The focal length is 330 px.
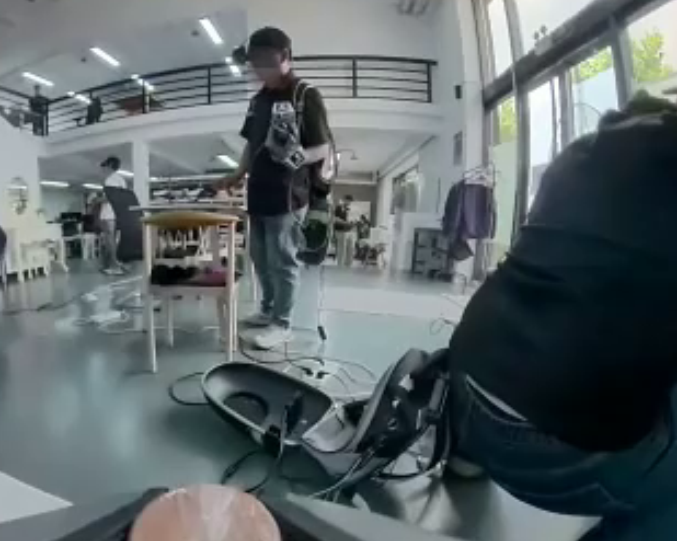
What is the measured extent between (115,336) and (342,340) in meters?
1.441

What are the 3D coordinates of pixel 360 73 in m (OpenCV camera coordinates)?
(0.576, -3.590, 6.027)

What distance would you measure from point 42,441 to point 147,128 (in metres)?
6.492

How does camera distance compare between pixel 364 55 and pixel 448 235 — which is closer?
pixel 448 235

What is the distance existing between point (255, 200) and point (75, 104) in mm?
7138

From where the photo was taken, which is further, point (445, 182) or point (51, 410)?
point (445, 182)

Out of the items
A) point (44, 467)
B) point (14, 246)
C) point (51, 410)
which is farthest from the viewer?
point (14, 246)

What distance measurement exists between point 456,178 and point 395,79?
2231 millimetres

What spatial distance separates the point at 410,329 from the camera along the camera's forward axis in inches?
100.59

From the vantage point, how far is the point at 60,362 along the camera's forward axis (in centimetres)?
119.5

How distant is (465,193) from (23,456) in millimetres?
4968

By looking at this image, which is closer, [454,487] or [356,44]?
[454,487]

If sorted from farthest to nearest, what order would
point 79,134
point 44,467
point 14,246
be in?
point 79,134, point 14,246, point 44,467

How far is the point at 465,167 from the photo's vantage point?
16.891 ft

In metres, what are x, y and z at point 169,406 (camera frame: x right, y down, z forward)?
(-0.608, 0.509, 1.049)

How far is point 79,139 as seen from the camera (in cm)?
535.2

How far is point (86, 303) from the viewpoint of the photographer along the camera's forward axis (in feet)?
7.675

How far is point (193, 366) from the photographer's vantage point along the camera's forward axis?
4.666ft

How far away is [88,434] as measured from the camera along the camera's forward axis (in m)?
0.766

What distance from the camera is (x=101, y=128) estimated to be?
5352 mm

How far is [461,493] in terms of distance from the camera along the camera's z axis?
88.4cm

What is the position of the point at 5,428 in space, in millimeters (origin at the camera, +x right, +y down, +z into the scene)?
(-1087, 518, 645)

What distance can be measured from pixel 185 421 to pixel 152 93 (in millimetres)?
7141
